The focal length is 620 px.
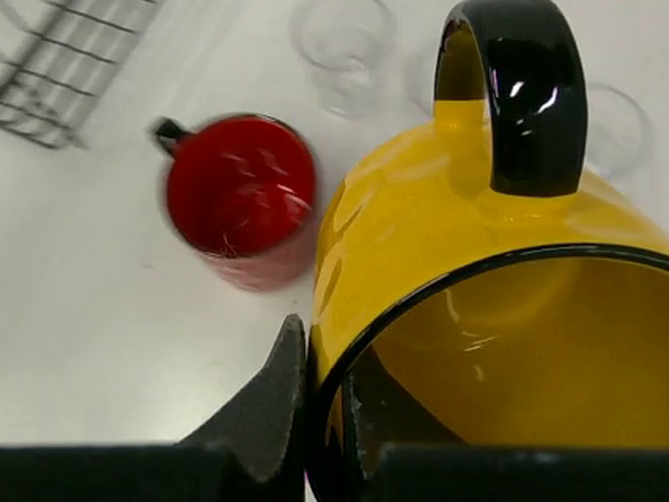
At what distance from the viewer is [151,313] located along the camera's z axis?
406 millimetres

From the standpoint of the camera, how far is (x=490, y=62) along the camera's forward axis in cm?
9.7

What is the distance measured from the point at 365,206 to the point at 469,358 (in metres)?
0.062

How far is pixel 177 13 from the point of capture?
485mm

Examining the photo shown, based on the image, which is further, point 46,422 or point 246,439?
point 46,422

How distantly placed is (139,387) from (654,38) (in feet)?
1.443

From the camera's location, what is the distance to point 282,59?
467 millimetres

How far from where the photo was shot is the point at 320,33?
40.8cm

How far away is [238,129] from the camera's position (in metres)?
0.358

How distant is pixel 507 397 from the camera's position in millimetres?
165

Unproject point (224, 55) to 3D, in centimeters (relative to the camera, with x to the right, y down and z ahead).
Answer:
(-8.4, -15.0, 47.0)

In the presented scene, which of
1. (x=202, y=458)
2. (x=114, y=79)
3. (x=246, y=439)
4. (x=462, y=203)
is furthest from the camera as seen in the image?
(x=114, y=79)

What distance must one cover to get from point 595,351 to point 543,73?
0.087 metres

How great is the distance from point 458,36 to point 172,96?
37.5 cm

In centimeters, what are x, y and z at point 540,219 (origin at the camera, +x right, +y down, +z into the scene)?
(3.4, -0.5, 10.2)

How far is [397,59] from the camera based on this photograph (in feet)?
1.506

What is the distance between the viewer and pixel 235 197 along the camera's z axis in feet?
1.342

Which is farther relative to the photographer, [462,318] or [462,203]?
[462,318]

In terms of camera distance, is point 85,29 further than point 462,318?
Yes

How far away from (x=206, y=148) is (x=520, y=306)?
24.0cm

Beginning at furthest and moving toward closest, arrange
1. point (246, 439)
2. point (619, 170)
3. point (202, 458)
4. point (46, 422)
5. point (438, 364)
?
point (619, 170) → point (46, 422) → point (438, 364) → point (246, 439) → point (202, 458)

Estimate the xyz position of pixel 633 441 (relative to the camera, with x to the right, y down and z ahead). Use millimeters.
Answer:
(69, 44, 142)

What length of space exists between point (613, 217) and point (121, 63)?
1.461 feet
